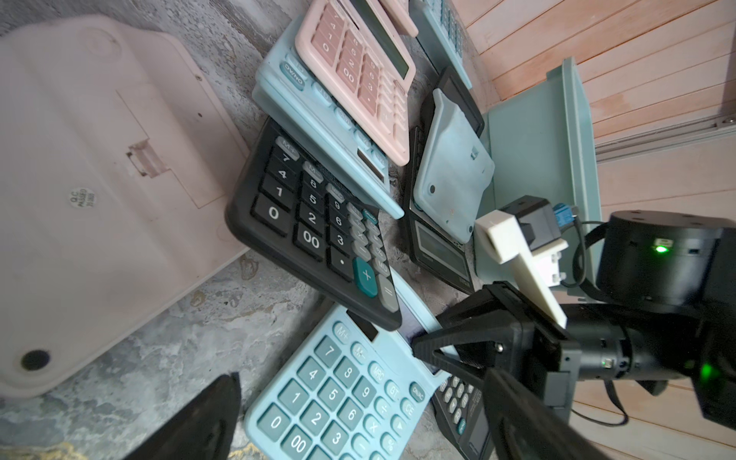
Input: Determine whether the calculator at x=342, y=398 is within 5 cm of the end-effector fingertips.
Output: no
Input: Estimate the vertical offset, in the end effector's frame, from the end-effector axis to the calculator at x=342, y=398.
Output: 9.0 cm down
